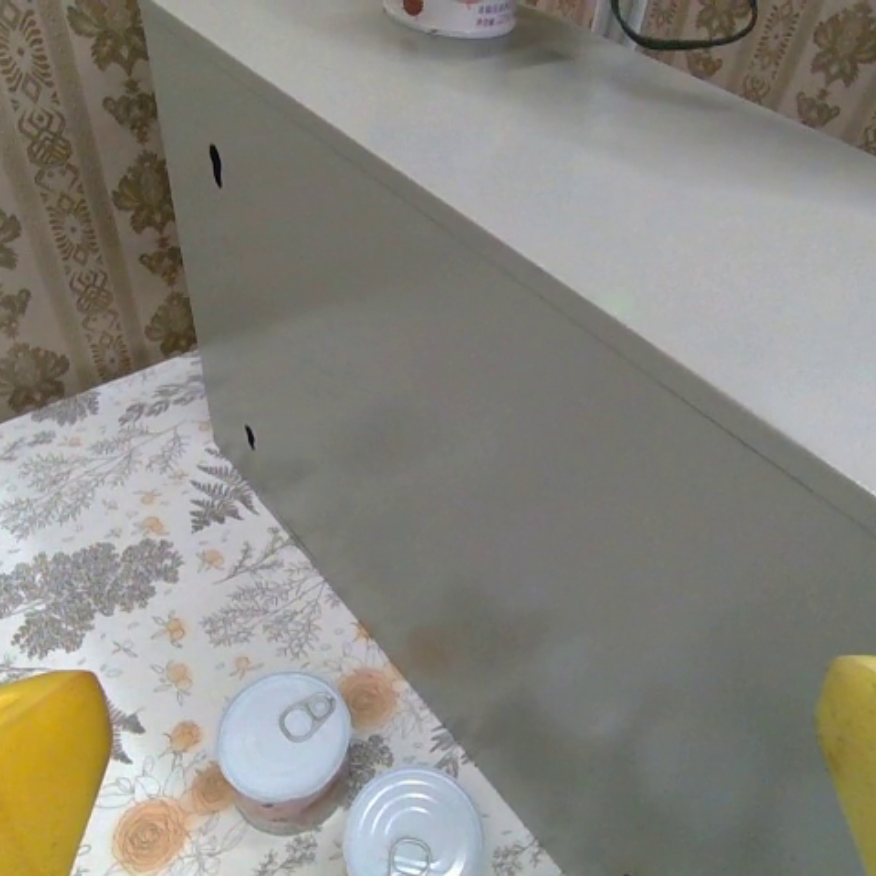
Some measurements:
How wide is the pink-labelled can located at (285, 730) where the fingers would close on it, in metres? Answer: 0.070 metres
